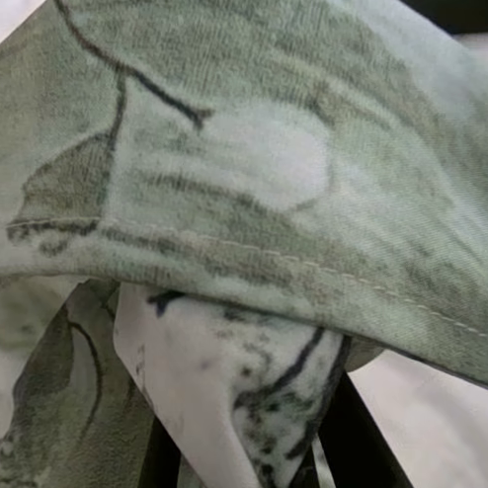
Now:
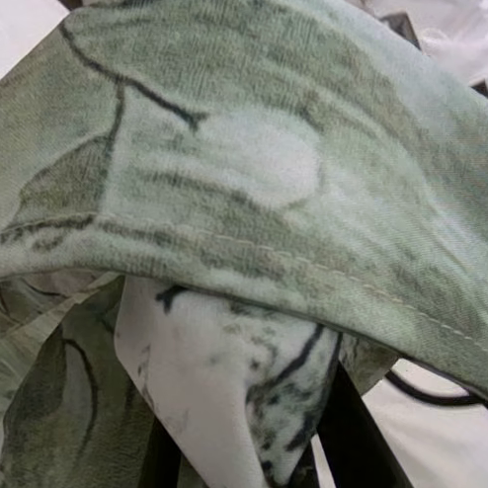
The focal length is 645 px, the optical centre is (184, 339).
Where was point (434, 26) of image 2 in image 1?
out of view
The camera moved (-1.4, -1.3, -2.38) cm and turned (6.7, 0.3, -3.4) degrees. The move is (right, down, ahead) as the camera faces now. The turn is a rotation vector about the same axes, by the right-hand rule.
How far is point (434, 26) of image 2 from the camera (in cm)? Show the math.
Match in image 1: out of view, so can't triangulate
Depth ≈ 100.4 cm
